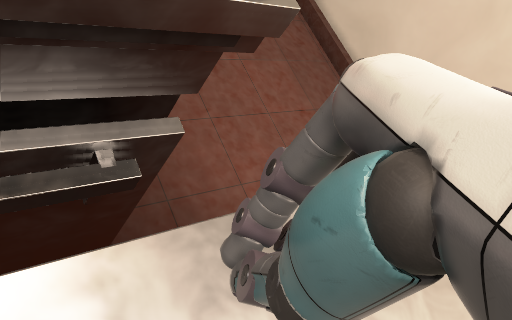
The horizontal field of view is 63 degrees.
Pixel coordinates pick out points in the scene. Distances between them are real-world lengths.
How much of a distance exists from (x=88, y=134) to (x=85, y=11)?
21.2cm

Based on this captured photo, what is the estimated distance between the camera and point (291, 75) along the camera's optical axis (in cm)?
205.2

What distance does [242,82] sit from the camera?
1.836 meters

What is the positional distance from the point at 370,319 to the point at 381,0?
1.995 metres

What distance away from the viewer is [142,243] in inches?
12.68

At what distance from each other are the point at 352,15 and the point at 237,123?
100.5cm

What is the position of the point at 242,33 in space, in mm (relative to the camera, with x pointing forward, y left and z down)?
(491, 16, -148)

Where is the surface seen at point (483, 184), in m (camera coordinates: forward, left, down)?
(0.078, -0.042, 0.005)

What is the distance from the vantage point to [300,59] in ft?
7.113

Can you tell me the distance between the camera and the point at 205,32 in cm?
46.1

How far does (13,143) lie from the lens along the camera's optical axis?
19.19 inches

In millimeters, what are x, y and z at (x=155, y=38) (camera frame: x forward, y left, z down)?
(450, 108, -131)

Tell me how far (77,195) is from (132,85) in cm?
15.9

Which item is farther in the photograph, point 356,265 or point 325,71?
point 325,71

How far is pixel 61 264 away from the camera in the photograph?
28.5cm

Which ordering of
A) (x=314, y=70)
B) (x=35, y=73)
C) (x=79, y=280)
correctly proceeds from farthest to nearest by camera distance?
(x=314, y=70), (x=35, y=73), (x=79, y=280)

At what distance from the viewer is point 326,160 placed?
0.566ft

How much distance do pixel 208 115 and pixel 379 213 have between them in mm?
1559

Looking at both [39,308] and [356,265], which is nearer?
[356,265]

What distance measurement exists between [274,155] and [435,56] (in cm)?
195.1

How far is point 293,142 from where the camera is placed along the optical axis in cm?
17.8

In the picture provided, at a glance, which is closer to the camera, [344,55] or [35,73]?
[35,73]

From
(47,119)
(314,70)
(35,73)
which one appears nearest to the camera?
(35,73)
